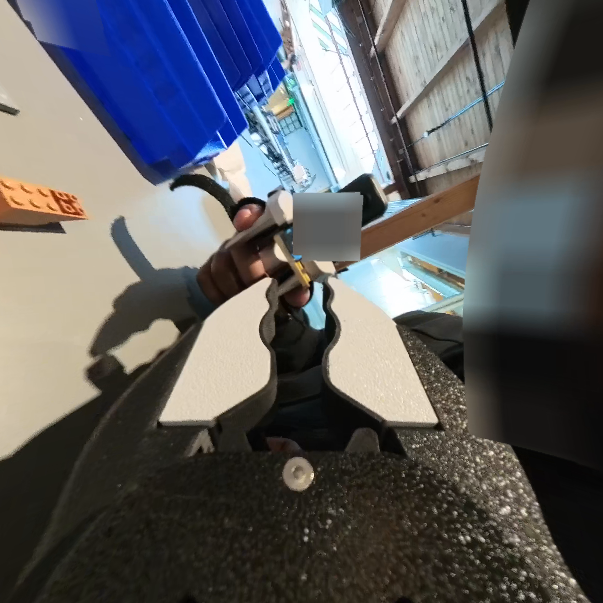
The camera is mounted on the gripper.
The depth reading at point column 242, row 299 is eleven centimetres.
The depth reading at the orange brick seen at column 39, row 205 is thirteen centimetres.
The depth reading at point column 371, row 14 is four hundred seventy-two centimetres.
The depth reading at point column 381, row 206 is twenty-five centimetres.
